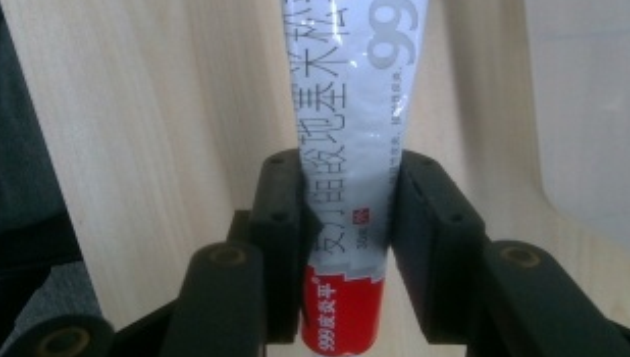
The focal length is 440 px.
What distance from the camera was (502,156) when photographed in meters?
0.21

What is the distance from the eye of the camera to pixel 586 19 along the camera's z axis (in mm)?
173

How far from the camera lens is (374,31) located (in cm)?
7.6

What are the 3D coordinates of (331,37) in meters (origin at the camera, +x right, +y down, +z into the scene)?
(0.003, -0.024, 0.076)

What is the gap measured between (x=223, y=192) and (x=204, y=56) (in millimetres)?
60

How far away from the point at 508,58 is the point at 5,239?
0.36 meters

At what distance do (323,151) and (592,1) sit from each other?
0.15 m

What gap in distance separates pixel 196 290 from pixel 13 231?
1.109 ft

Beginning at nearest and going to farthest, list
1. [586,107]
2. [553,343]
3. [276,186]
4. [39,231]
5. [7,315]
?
1. [553,343]
2. [276,186]
3. [586,107]
4. [39,231]
5. [7,315]

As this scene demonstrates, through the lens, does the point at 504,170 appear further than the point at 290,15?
Yes

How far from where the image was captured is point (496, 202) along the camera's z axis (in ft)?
0.70

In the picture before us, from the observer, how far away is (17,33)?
171 millimetres

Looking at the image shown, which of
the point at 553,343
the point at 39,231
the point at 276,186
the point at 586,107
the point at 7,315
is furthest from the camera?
the point at 7,315

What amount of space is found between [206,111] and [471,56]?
0.12m

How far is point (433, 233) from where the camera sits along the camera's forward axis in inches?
3.02

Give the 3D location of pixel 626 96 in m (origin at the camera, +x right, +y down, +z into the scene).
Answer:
(0.113, -0.030, 0.160)

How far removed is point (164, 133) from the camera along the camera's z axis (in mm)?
188

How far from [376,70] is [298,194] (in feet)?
0.09

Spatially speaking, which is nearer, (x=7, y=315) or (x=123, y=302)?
(x=123, y=302)

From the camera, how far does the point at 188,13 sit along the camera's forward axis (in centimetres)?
17.5

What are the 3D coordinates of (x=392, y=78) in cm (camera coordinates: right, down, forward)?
(1.4, -1.8, 8.1)

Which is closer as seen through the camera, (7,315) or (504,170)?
(504,170)

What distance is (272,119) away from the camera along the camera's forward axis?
0.625 feet
